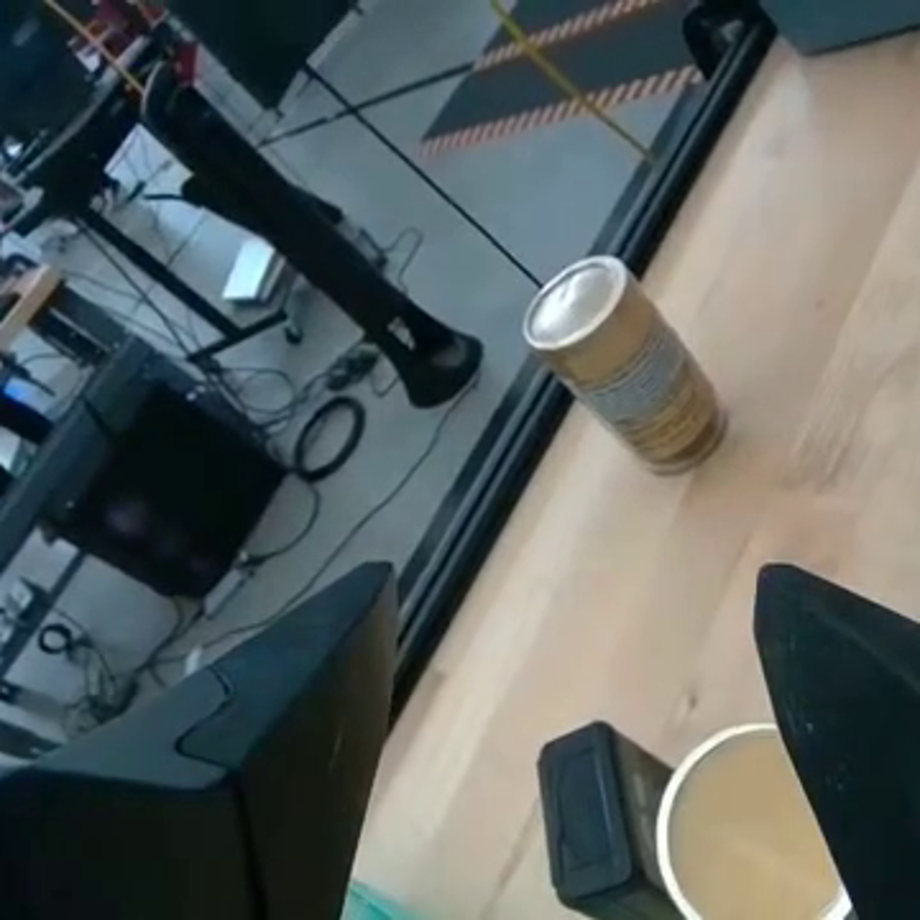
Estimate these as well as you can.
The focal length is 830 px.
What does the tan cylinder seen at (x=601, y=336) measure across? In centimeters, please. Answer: Approx. 5.5 centimetres.
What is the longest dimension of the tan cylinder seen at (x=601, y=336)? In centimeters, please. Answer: Approx. 12.1 centimetres.
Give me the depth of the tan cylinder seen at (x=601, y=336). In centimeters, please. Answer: Approx. 37.7 centimetres.
